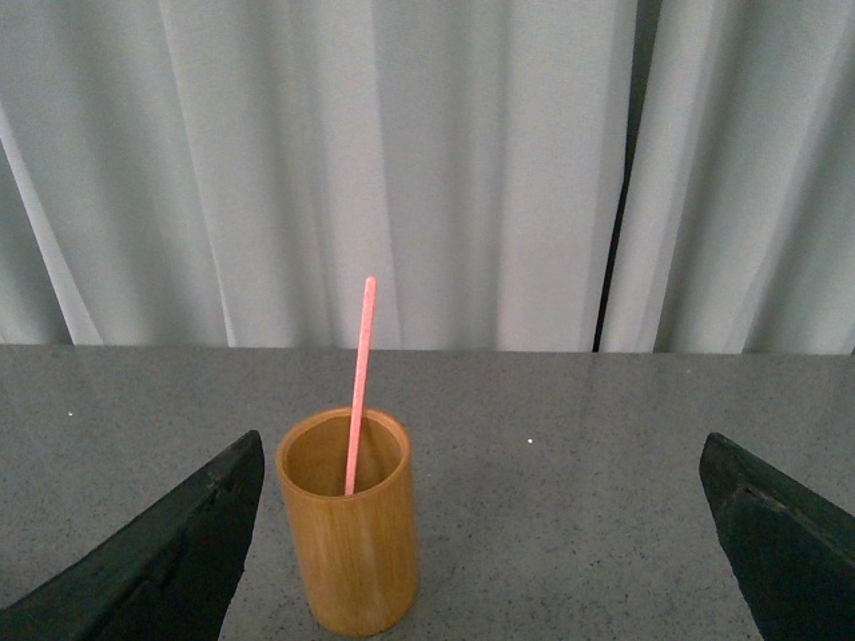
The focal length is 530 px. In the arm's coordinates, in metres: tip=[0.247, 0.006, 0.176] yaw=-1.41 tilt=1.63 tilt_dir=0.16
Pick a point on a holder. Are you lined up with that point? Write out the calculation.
Holder: at (350, 534)
Spot straight below the gripper: below the image
Offset right in the image ≈ -0.055 m
Offset up in the image ≈ 0.135 m
Image right, in the arm's axes = (cos(yaw), sin(yaw)) = (cos(-1.41), sin(-1.41)) = (0.160, -0.987)
Image up, in the arm's axes = (-sin(yaw), cos(yaw)) = (0.987, 0.160)
Move = offset right · image right + offset up · image up = -0.055 · (0.160, -0.987) + 0.135 · (0.987, 0.160) = (0.124, 0.076) m
New position = tip + move = (0.247, 0.006) + (0.124, 0.076) = (0.371, 0.082) m
Length of the move = √(0.124² + 0.076²) = 0.145 m
Lined up (within 0.02 m)? 0.145 ≥ 0.02, so no
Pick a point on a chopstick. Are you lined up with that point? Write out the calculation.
Chopstick: at (360, 374)
Spot straight below the gripper: below the image
Offset right in the image ≈ -0.055 m
Offset up in the image ≈ 0.213 m
Image right, in the arm's axes = (cos(yaw), sin(yaw)) = (cos(-1.41), sin(-1.41)) = (0.160, -0.987)
Image up, in the arm's axes = (-sin(yaw), cos(yaw)) = (0.987, 0.160)
Move = offset right · image right + offset up · image up = -0.055 · (0.160, -0.987) + 0.213 · (0.987, 0.160) = (0.201, 0.088) m
New position = tip + move = (0.247, 0.006) + (0.201, 0.088) = (0.448, 0.094) m
Length of the move = √(0.201² + 0.088²) = 0.219 m
Lined up (within 0.02 m)? 0.219 ≥ 0.02, so no
